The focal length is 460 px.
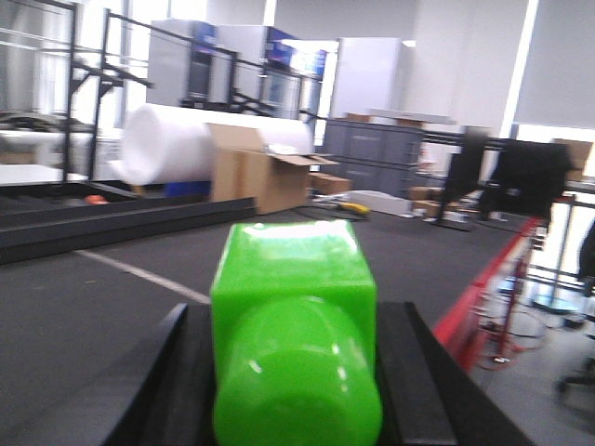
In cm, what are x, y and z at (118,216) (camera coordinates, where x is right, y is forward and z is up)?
(-44.3, 123.4, -3.9)

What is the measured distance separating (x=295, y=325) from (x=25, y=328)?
0.849 meters

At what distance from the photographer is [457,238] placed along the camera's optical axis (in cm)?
176.5

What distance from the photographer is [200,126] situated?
1.927 metres

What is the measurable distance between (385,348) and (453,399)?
18mm

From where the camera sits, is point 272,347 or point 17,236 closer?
point 272,347

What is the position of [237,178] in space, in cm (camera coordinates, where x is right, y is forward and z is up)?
(-19.0, 181.4, 9.2)

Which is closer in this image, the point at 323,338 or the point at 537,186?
the point at 323,338

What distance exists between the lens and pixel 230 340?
0.094m

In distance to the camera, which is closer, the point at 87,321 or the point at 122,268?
the point at 87,321

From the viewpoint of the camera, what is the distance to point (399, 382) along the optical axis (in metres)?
0.092

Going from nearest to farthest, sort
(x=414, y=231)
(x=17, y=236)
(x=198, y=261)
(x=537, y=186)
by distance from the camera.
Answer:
(x=17, y=236) → (x=198, y=261) → (x=414, y=231) → (x=537, y=186)

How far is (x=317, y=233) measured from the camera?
0.381ft

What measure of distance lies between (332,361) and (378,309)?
0.035m

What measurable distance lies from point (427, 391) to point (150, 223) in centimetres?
131.4

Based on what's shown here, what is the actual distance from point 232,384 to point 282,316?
0.016 metres

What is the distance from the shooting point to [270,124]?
90.34 inches

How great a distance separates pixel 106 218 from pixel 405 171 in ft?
5.709

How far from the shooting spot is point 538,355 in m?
2.444

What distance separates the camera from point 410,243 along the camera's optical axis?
1.593 m

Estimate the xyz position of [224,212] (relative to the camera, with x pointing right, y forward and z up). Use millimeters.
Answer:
(-211, 1589, -35)

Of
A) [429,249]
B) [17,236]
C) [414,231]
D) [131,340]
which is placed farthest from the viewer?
[414,231]

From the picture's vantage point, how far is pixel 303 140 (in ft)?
8.008
